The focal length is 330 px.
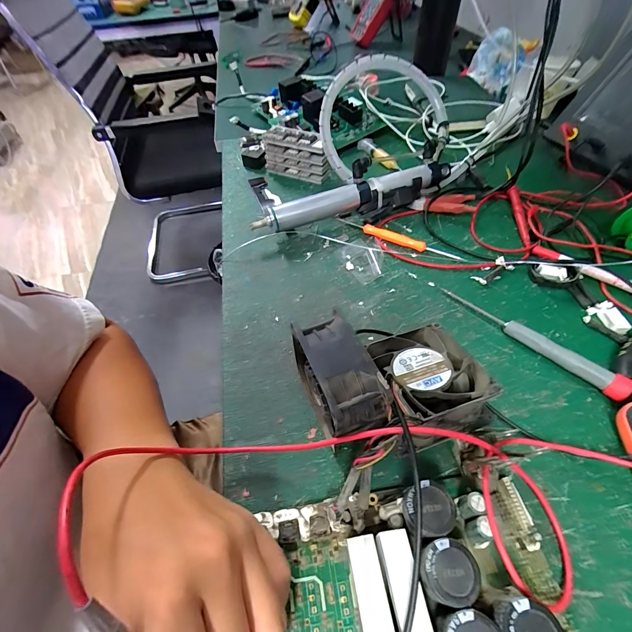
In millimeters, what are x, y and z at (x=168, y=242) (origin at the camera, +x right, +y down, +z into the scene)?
(-786, -390, 1730)

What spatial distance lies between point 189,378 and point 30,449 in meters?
1.038

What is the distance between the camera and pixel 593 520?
8.68 inches

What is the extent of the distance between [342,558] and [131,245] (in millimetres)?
1641

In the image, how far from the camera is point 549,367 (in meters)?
0.292

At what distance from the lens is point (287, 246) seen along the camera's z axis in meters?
0.411

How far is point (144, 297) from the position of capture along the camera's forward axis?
141.2cm

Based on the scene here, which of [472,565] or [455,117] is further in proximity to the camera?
[455,117]

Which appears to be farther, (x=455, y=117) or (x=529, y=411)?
(x=455, y=117)

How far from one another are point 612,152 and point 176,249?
5.618 ft

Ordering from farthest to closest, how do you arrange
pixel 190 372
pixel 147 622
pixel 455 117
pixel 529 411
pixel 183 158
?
pixel 190 372
pixel 183 158
pixel 455 117
pixel 529 411
pixel 147 622

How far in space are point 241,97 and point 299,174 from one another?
14.57 inches

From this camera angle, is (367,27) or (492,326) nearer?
(492,326)

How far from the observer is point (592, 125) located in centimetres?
45.6

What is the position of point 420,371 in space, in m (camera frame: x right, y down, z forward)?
(0.077, 0.041, 0.240)

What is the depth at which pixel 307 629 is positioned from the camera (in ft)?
0.620

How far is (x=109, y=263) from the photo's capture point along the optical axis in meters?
1.482

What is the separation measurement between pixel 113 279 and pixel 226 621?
160.3 cm

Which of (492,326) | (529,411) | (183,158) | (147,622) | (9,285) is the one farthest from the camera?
(183,158)

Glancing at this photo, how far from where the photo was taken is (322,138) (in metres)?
0.461

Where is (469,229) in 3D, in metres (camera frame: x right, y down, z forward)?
(0.195, -0.110, 0.414)

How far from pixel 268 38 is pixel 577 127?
1.071 meters

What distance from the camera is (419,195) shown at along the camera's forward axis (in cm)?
43.4
